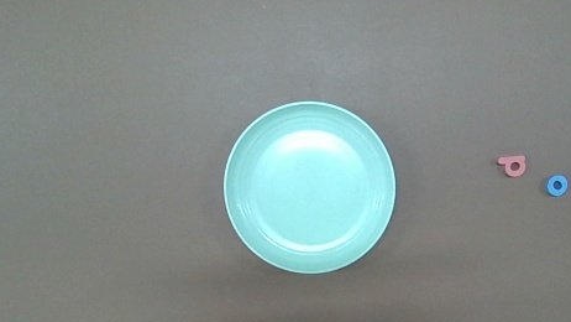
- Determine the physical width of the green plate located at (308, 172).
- Around 7.7 in across.
